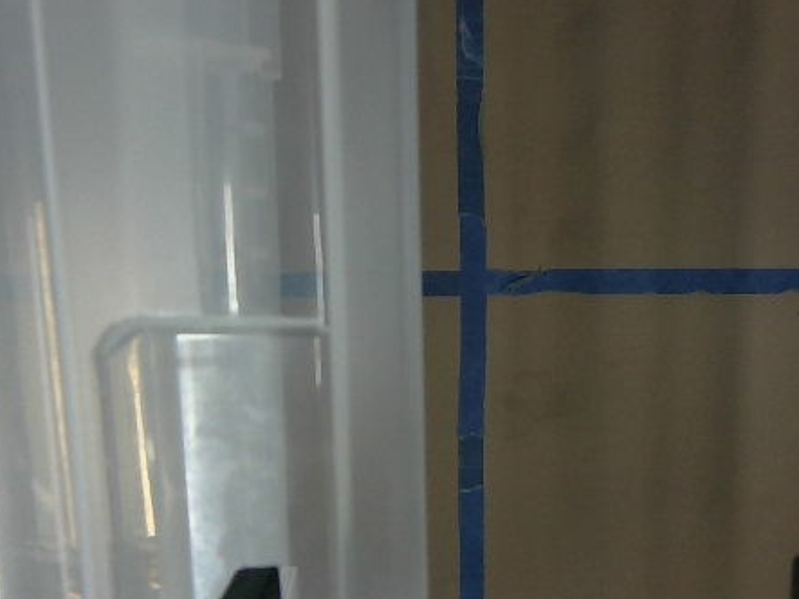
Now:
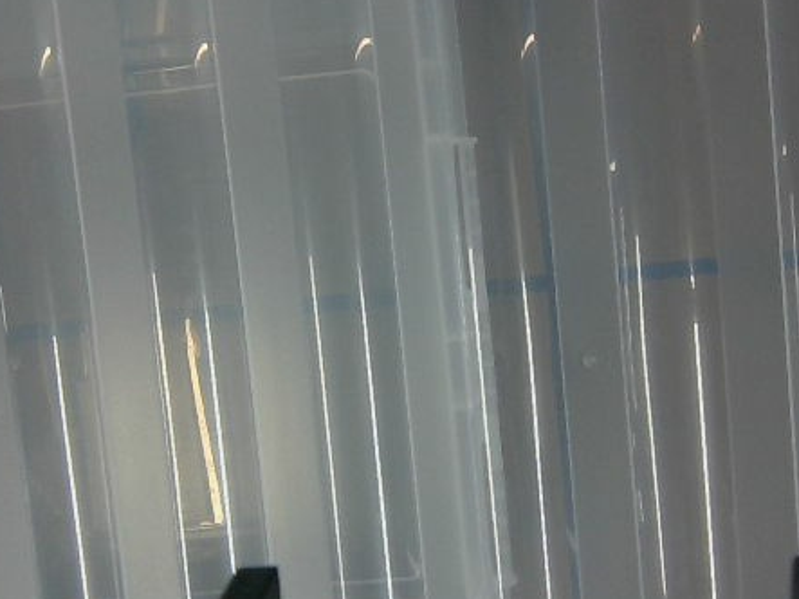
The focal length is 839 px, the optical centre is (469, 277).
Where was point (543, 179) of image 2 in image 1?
[467, 123]
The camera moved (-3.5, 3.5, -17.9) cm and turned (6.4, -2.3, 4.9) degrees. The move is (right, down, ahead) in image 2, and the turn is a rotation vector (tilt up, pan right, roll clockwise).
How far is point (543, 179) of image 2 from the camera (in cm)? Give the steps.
Same point in image 1: (467, 123)
Lens distortion: small
Without the rotation = (467, 123) rotated by (-6.4, 2.3, -4.9) degrees = (491, 217)
Parallax in x = 491 - 543 = -52 px
Pixels from centre = 491 - 469 = 22 px
Depth = (focal length * move right - pixels from centre * move ahead) / parallax = (839 * (-3.5) - 22 * (-17.9)) / (-52) = (-2936.5 - (-393.8)) / (-52) = -2542.7 / (-52) = 48.9 cm
